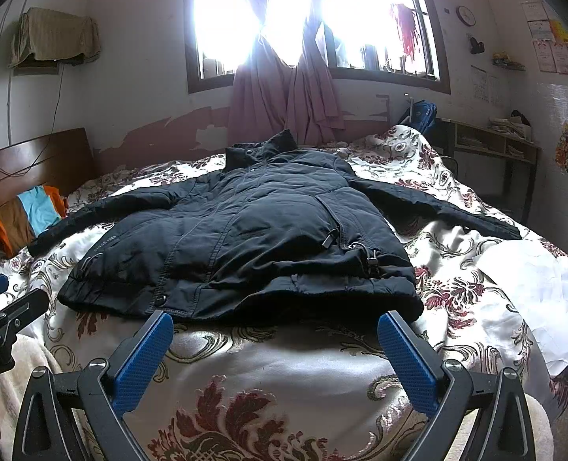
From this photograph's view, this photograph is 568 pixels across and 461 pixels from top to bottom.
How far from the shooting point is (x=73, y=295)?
0.25m

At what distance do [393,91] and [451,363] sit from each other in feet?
5.46

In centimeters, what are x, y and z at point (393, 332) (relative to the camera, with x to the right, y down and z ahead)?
(4.8, 4.3, 9.0)

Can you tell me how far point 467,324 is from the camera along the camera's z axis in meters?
0.20

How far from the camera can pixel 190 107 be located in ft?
4.26

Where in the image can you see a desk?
[493,143]

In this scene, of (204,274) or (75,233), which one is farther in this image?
(75,233)

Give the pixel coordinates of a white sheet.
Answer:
(540, 289)

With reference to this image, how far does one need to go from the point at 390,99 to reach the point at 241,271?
154.6 cm

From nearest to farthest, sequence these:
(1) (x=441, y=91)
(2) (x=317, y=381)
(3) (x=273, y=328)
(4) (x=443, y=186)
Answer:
(2) (x=317, y=381)
(3) (x=273, y=328)
(4) (x=443, y=186)
(1) (x=441, y=91)

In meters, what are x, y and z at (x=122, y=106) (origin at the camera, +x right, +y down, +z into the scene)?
(-1.091, -0.874, 1.233)

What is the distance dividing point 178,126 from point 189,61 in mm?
444

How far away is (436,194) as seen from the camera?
2.300 feet

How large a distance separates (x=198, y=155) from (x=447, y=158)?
1.43 m

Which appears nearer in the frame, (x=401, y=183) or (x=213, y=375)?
(x=213, y=375)

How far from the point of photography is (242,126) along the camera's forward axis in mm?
1331

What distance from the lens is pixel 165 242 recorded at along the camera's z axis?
0.991ft

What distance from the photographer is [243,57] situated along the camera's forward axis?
1170 mm

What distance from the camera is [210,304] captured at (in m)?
0.23
